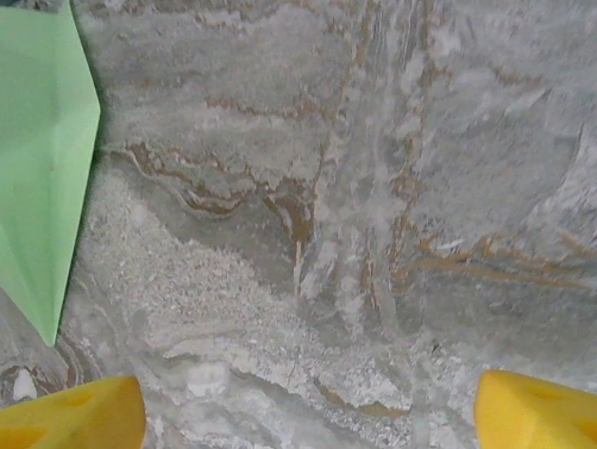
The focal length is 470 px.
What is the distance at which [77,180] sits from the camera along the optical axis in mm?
272

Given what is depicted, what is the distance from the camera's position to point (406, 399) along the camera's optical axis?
173 mm

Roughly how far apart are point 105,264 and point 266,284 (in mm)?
103

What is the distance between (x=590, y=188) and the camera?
0.504ft

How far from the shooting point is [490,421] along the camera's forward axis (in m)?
0.09

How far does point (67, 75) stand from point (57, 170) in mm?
60

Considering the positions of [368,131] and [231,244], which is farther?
[231,244]

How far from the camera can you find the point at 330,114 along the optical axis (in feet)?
0.66

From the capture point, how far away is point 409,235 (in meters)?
0.18

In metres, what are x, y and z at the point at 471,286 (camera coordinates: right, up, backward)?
(0.063, -0.022, -0.167)

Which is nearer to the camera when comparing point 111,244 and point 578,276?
point 578,276

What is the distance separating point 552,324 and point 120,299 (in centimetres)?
20.1

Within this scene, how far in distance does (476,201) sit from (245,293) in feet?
0.35

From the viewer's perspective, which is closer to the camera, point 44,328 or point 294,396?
point 294,396

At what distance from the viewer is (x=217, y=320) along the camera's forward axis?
0.708ft

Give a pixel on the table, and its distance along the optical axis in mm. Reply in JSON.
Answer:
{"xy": [422, 149], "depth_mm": 181}

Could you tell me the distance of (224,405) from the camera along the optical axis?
20.9 centimetres

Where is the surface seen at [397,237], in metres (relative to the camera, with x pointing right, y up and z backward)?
(0.039, -0.005, -0.182)
